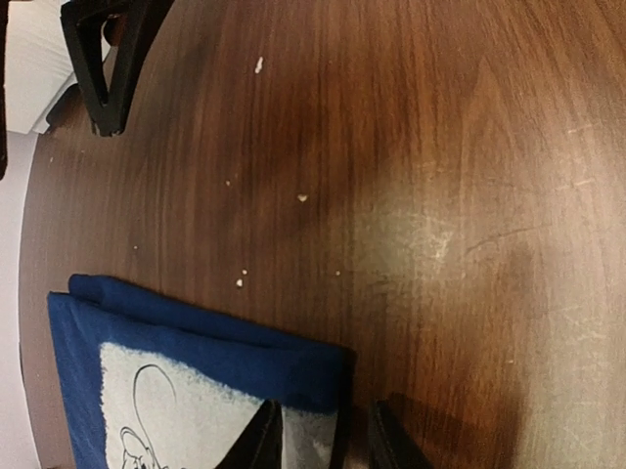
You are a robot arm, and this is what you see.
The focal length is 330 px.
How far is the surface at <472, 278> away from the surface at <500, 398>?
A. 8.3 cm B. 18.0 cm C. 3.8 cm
C. 3.8 cm
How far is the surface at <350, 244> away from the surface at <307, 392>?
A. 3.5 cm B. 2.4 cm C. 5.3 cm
C. 5.3 cm
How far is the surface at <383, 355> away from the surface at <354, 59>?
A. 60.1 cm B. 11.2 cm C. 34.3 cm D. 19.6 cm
B. 11.2 cm
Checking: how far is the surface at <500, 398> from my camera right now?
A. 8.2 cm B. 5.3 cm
A. 8.2 cm
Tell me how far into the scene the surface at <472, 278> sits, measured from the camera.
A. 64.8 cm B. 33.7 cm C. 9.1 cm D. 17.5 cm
C. 9.1 cm
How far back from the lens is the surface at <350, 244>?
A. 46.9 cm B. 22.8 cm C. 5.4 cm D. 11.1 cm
D. 11.1 cm
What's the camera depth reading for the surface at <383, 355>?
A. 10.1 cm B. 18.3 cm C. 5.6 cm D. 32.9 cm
A. 10.1 cm
